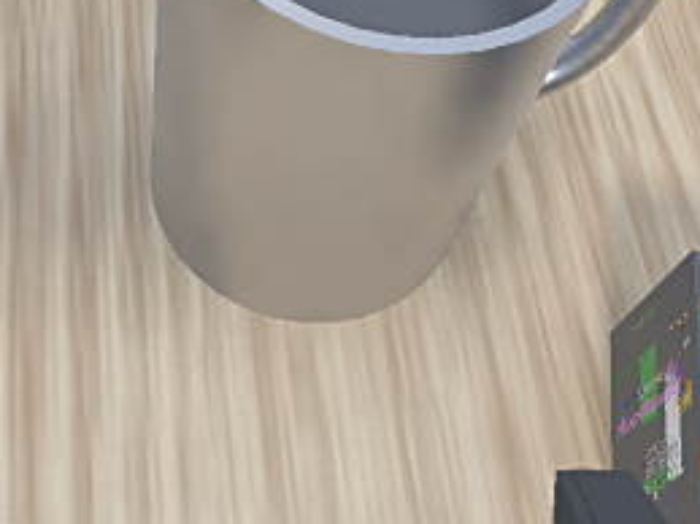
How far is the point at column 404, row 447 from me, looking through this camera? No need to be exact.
26 cm.

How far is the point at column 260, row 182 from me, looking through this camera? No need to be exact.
21 cm.

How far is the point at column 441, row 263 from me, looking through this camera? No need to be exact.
28 cm.

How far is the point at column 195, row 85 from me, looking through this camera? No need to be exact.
20 cm.

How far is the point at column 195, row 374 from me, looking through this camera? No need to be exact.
26 cm.

